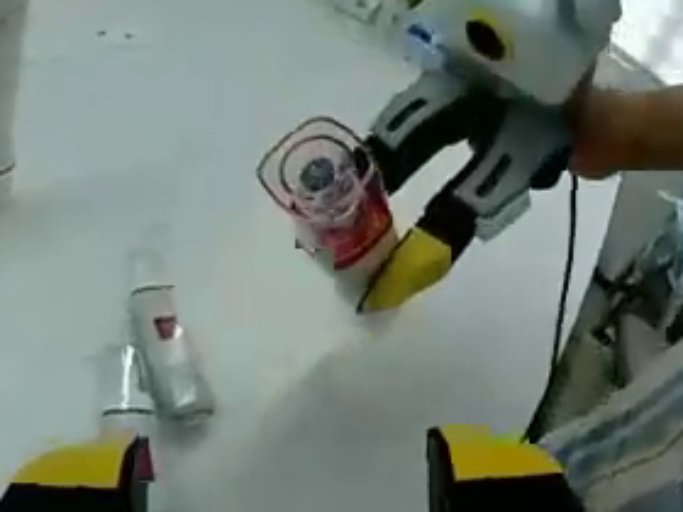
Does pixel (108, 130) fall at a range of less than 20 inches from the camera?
Yes
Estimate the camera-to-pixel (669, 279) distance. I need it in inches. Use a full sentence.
Measured from the camera, pixel (669, 279) is 49.8 inches away.
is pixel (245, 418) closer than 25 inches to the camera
Yes
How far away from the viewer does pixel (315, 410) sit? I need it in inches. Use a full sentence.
In this image, the depth of pixel (315, 410) is roughly 12.3 inches.
